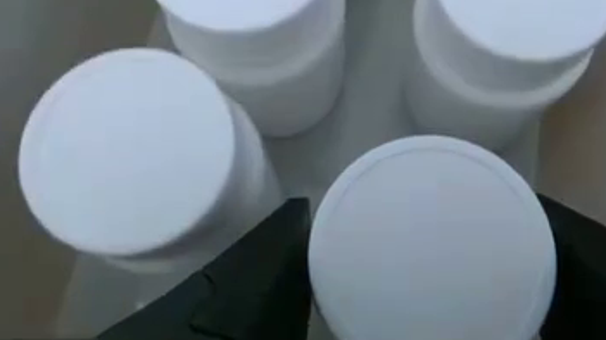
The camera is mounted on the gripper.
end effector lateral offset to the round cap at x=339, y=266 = 1.3 centimetres to the left.
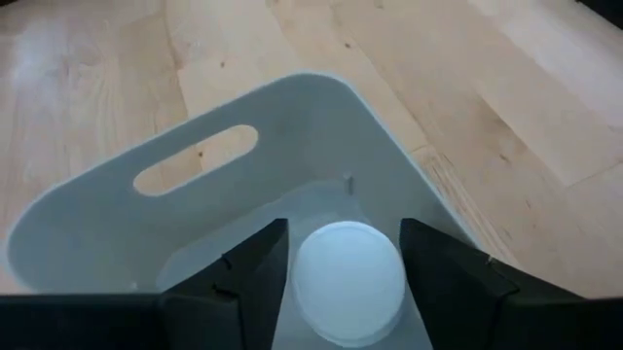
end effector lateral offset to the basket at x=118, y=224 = 9.8 centimetres to the left.
